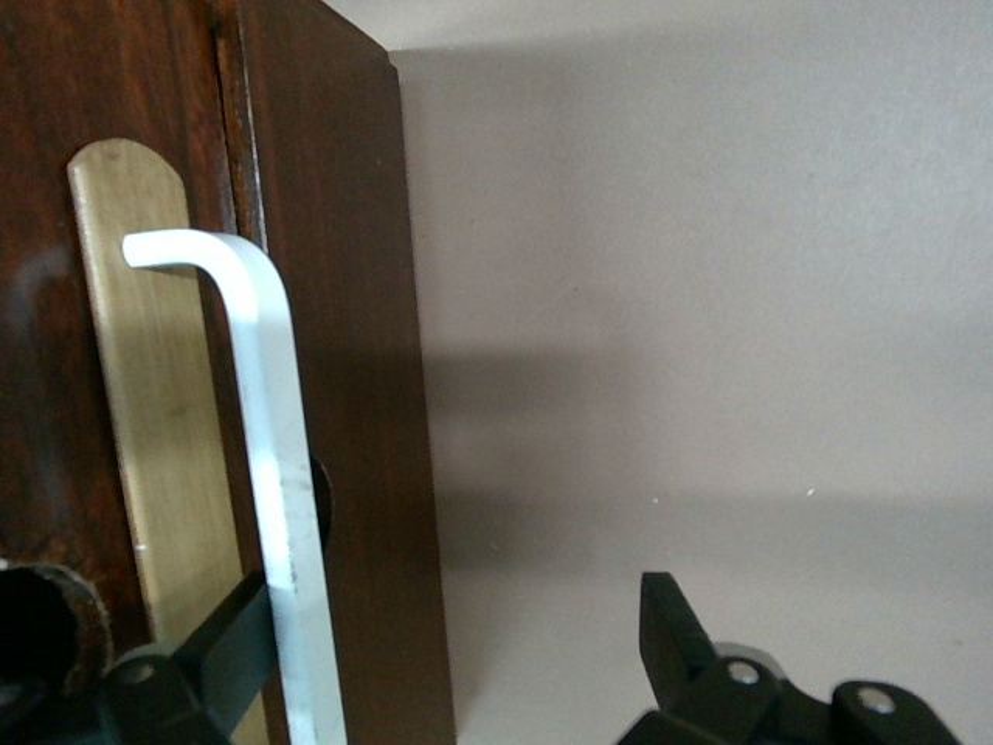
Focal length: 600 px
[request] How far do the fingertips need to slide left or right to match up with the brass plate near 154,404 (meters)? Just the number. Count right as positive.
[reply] -0.070
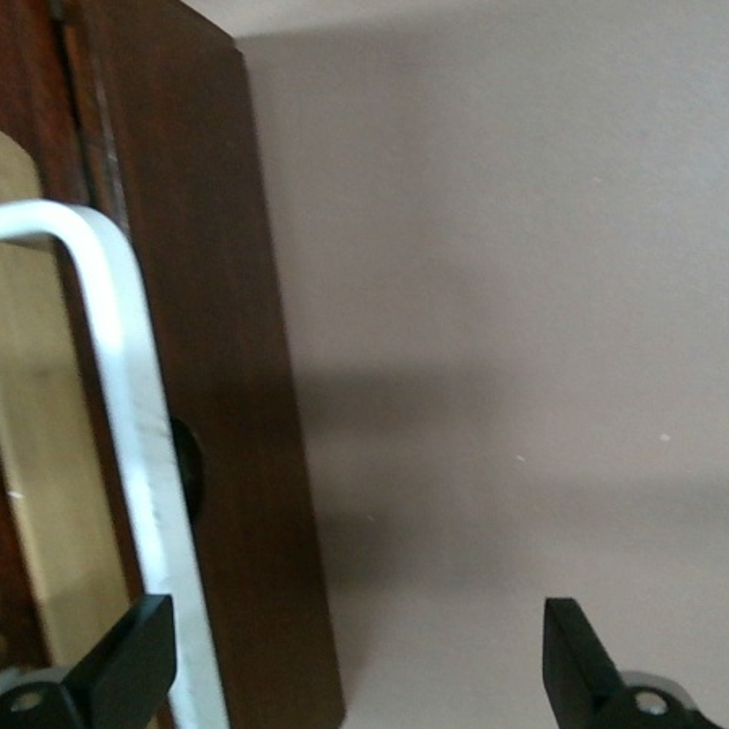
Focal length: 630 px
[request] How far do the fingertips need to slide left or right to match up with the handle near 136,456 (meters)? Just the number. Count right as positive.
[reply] -0.054
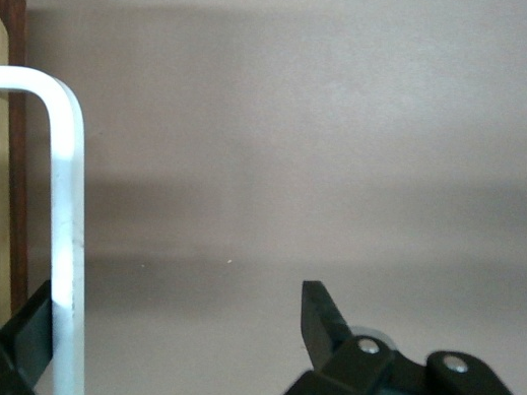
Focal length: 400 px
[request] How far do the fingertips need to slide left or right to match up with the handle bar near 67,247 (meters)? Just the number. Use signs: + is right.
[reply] -0.037
